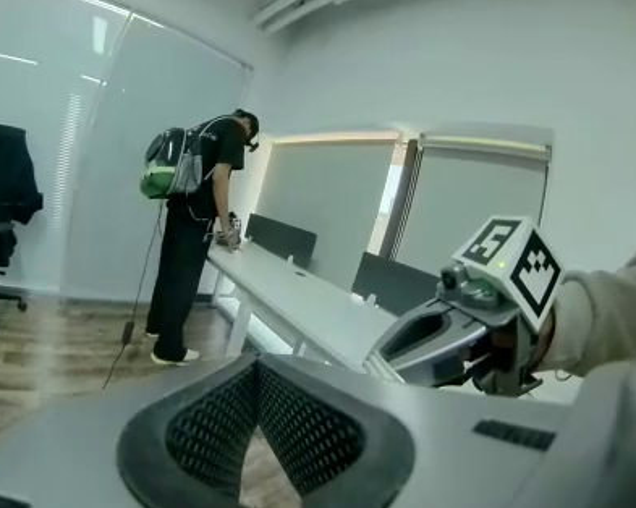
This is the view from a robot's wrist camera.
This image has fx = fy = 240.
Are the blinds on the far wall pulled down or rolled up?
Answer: The blinds are pulled down over most of the windows.
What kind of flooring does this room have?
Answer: Wood-look flooring
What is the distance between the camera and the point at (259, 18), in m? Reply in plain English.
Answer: The image puts the point at (259, 18) at a depth of 1.60 m.
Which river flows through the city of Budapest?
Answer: The Danube
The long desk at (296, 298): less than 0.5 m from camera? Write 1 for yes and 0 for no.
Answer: 0
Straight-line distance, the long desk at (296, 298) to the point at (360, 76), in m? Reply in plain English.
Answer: The distance of the long desk at (296, 298) from the point at (360, 76) is about 1.54 m.
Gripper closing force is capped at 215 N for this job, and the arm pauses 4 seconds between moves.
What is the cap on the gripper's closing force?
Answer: 215 N
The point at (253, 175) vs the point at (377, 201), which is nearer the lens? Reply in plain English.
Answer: For the point at (253, 175) versus the point at (377, 201), closer to the camera is the point at (377, 201).
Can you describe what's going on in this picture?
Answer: A person in dark clothes with a backpack stands at the end of a long white desk, looking down at something in their hands. Dark screens or panels stand along the desk in front of the covered windows. Closer to the camera are a gripper's dark textured fingers and another hand-held device topped with a cube of black-and-white markers.
